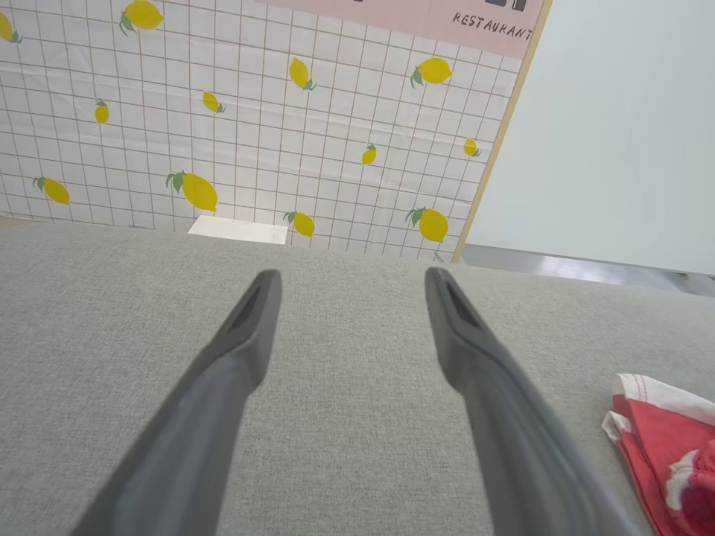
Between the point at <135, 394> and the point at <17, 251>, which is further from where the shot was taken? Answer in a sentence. My answer is the point at <17, 251>.
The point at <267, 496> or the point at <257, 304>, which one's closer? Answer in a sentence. The point at <257, 304> is closest.
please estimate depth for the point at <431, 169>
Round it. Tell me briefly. Roughly 34 inches from the viewpoint.
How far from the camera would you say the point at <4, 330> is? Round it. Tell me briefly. Around 9 inches.
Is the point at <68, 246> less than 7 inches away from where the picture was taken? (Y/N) N.
